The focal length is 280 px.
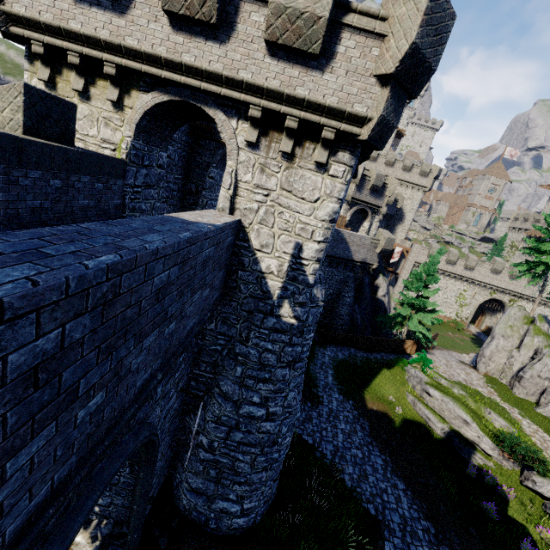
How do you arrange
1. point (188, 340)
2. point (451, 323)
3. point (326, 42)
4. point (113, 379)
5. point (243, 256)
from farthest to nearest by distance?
1. point (451, 323)
2. point (243, 256)
3. point (326, 42)
4. point (188, 340)
5. point (113, 379)

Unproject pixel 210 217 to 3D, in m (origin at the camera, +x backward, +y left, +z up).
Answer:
(-6.65, 1.55, 1.38)

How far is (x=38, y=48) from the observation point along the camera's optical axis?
725 centimetres

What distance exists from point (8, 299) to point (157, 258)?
1.88 m

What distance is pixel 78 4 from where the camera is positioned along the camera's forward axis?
6793 mm

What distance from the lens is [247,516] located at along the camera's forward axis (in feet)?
33.7

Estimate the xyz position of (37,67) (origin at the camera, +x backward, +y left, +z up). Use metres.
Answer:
(-7.70, 6.65, 5.81)

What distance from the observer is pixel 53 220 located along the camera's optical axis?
6168 millimetres

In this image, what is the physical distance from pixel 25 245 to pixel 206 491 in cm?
1135

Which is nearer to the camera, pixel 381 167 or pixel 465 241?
pixel 381 167

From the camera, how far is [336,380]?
69.3ft

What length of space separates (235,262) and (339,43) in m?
6.18

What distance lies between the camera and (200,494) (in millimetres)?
10305

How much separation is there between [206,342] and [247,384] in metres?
1.98

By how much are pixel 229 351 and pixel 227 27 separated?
360 inches

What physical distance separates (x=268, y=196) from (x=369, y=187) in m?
25.1

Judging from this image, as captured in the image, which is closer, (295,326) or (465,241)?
(295,326)

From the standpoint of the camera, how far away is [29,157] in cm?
523

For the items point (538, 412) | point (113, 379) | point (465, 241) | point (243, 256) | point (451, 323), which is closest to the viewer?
point (113, 379)

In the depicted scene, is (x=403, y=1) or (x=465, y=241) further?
(x=465, y=241)

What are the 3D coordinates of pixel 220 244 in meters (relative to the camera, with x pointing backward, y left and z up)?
(-6.59, 1.31, 0.73)

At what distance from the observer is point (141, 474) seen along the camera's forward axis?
7715 millimetres

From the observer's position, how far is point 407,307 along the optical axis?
87.2 feet
